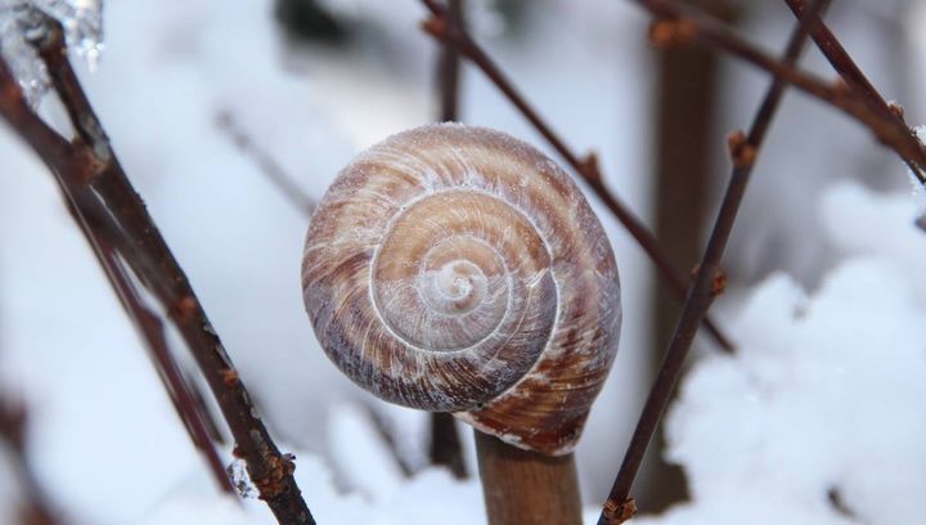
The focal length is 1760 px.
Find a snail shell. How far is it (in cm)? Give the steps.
Position in the image: (467, 283)
Edges: (344, 170), (593, 399)
Size in pixels = √((593 - 344)² + (399 - 170)²) = 338 px
Real size ≈ 3.5 cm
Depth = focal length · real size / size in pixels = 1760 · 3.5 / 338 = 18.2 cm
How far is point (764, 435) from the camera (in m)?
0.21
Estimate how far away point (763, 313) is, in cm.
23.0
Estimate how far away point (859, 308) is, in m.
0.22
